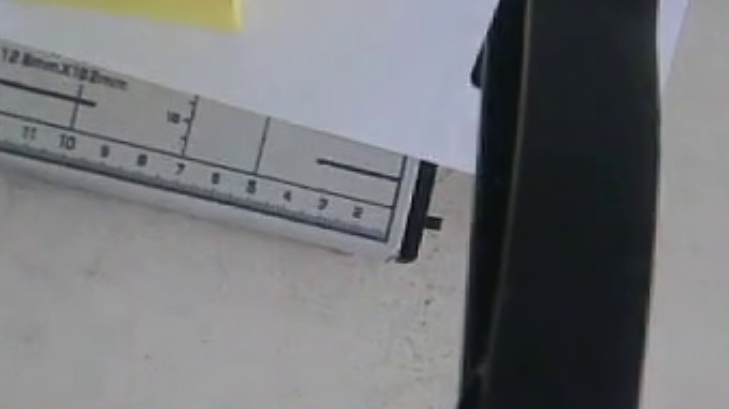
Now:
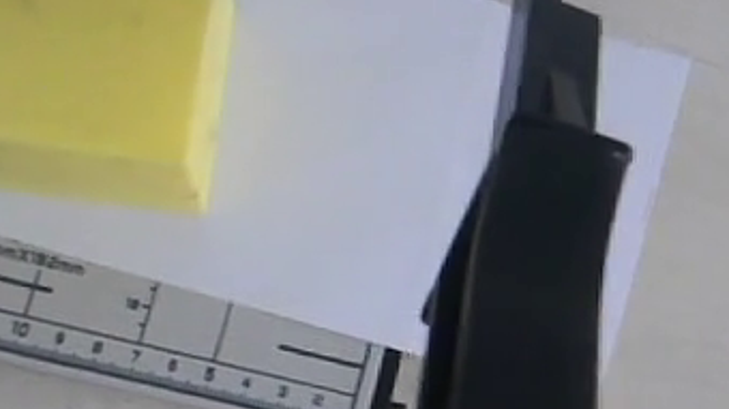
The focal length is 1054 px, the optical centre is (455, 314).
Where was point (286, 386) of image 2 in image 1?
[326, 198]
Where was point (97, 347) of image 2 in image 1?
[142, 160]
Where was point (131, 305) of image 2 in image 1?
[172, 118]
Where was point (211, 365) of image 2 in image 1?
[252, 178]
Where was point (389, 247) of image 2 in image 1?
[422, 60]
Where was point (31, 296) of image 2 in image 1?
[75, 110]
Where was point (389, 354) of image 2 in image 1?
[424, 167]
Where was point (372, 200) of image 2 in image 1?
[405, 13]
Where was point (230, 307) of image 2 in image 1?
[268, 121]
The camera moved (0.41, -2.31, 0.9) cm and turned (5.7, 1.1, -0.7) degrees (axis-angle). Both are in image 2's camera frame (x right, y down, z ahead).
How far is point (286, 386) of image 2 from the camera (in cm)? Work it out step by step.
Same point in image 1: (326, 198)
Lens distortion: small
With the camera's turn undone = (326, 198) rotated by (-5.7, -1.1, 0.7) degrees = (307, 301)
Parallax in y = 301 - 386 = -85 px
Pixels from centre = 301 - 314 = -13 px
Depth = (focal length * move down - pixels from centre * move ahead) / parallax = (1054 * (-2.31) - (-13) * 0.9) / (-85) = (-2434.74 - (-11.7)) / (-85) = -2423.04 / (-85) = 28.5 cm
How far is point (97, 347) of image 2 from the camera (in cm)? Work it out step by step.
Same point in image 1: (142, 160)
Lens distortion: small
With the camera's turn undone = (142, 160) rotated by (-5.7, -1.1, 0.7) degrees = (124, 261)
Parallax in y = 261 - 347 = -86 px
Pixels from centre = 261 - 314 = -53 px
Depth = (focal length * move down - pixels from centre * move ahead) / parallax = (1054 * (-2.31) - (-53) * 0.9) / (-86) = (-2434.74 - (-47.7)) / (-86) = -2387.04 / (-86) = 27.8 cm
